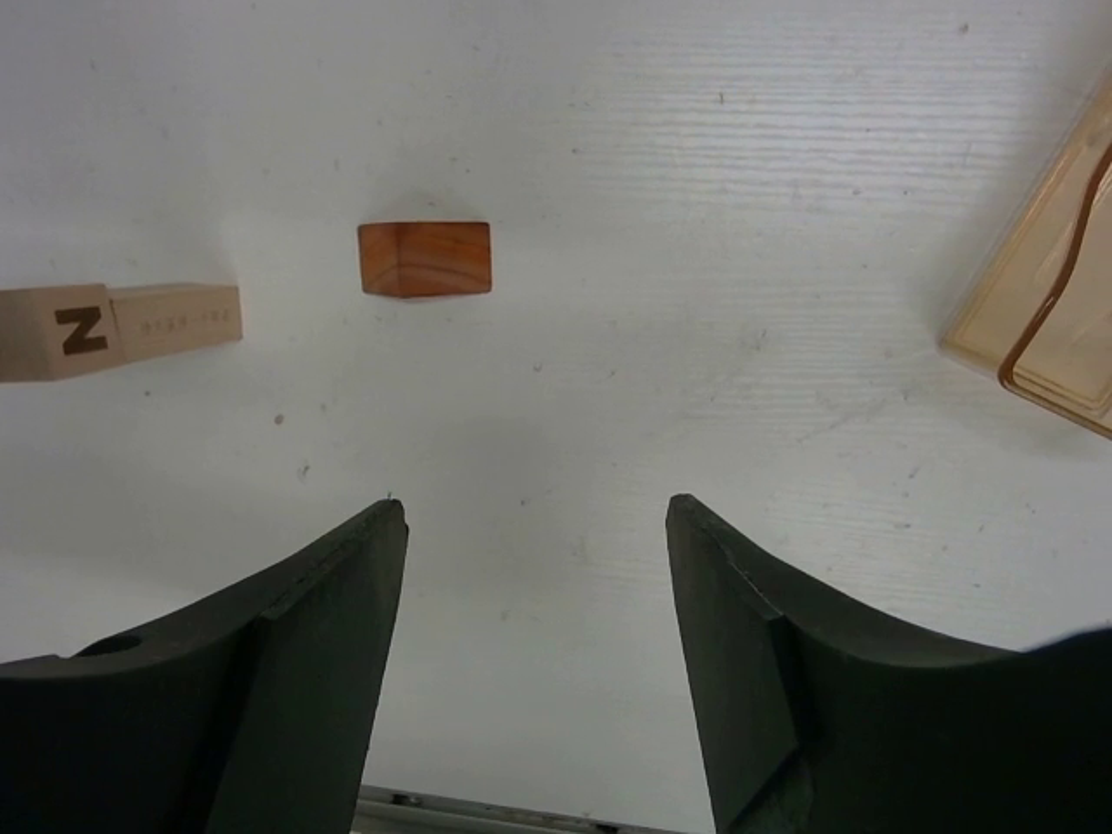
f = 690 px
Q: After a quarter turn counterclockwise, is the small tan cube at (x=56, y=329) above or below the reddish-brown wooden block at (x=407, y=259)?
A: below
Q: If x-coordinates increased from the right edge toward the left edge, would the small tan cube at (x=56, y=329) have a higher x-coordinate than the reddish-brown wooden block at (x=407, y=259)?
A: yes
